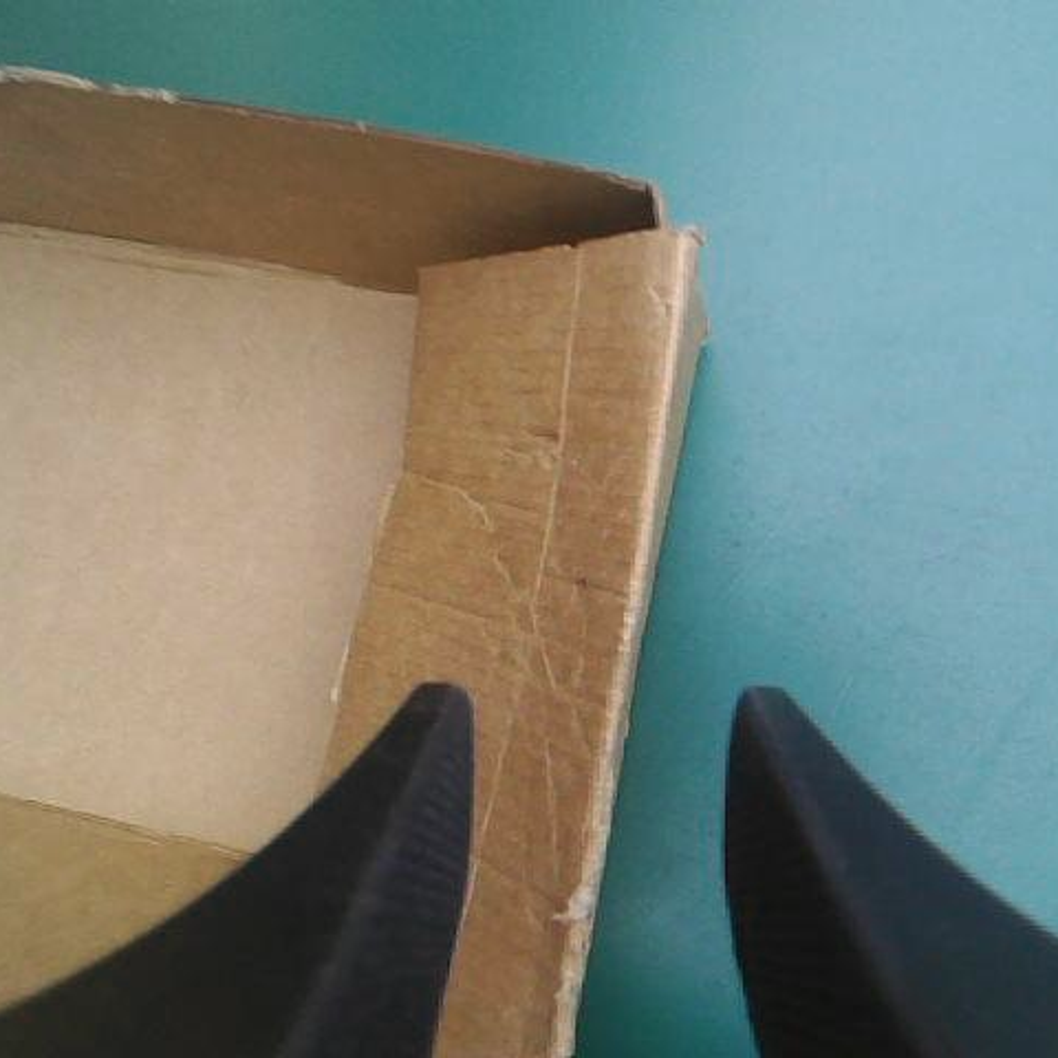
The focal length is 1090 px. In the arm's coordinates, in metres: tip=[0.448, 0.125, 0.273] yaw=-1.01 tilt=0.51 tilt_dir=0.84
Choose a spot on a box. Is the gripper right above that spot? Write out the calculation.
Box: at (283, 417)
Where the gripper would land: (687, 674)
Gap right in the image ≈ -0.120 m
Gap up in the image ≈ 0.073 m
Image right, in the arm's axes = (cos(yaw), sin(yaw)) = (cos(-1.01), sin(-1.01)) = (0.532, -0.847)
Image up, in the arm's axes = (-sin(yaw), cos(yaw)) = (0.847, 0.532)
Move = gap right · image right + gap up · image up = -0.120 · (0.532, -0.847) + 0.073 · (0.847, 0.532) = (-0.002, 0.140) m
New position = tip + move = (0.448, 0.125) + (-0.002, 0.140) = (0.446, 0.265) m
Length of the move = √((-0.002)² + 0.140²) = 0.140 m
Lined up (within 0.02 m)? 0.140 ≥ 0.02, so no
